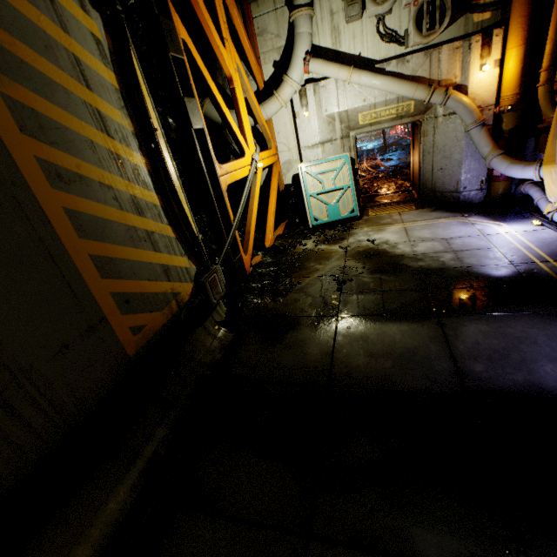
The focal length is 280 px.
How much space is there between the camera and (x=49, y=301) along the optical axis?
2.52 meters

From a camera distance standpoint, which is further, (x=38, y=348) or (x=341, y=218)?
(x=341, y=218)

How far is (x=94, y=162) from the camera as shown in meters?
3.02

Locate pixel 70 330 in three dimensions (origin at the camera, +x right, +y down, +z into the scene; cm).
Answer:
(-200, 50, 268)

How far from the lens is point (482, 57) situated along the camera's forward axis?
6762 millimetres

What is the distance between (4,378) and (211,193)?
3936mm

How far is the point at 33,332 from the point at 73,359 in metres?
0.45

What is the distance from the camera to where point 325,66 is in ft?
24.6

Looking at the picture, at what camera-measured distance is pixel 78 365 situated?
273cm

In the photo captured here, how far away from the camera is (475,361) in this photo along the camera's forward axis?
338cm

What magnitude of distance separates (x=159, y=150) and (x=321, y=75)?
6.17 metres

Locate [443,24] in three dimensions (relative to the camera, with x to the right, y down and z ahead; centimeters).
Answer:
(386, -594, 652)

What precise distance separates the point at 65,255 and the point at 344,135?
8.51 meters

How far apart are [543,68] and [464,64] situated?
5.37 ft

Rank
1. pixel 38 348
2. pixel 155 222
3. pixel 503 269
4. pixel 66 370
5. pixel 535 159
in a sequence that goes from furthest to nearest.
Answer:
pixel 535 159 → pixel 503 269 → pixel 155 222 → pixel 66 370 → pixel 38 348

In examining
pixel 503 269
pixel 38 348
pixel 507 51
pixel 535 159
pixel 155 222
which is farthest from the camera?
pixel 535 159

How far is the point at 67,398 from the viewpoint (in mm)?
2617

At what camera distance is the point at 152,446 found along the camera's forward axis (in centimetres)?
322

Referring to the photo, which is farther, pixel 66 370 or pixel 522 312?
pixel 522 312

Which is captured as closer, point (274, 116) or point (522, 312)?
point (522, 312)

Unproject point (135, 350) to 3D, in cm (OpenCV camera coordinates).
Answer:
(-174, 87, 338)

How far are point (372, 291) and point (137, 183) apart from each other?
4203 millimetres

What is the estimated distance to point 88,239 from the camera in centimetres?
290
